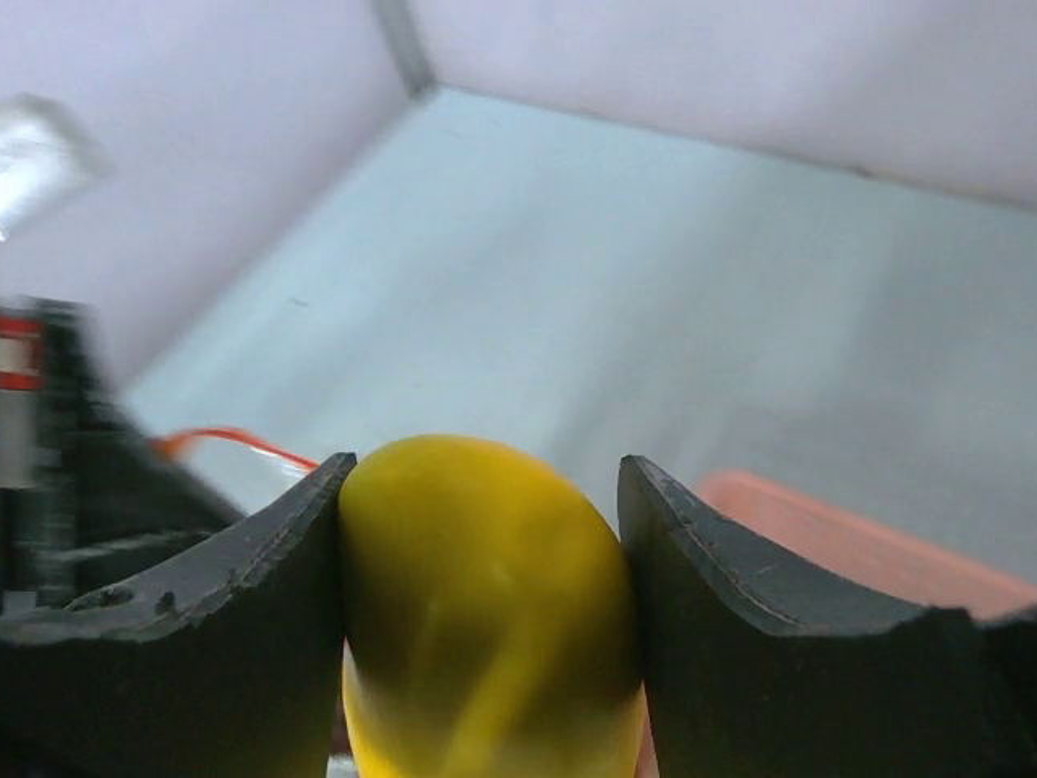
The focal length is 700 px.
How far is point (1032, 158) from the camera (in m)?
0.495
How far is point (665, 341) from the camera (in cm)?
55.0
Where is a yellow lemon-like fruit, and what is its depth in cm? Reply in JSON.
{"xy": [491, 616], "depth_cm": 10.4}
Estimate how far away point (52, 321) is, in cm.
20.3
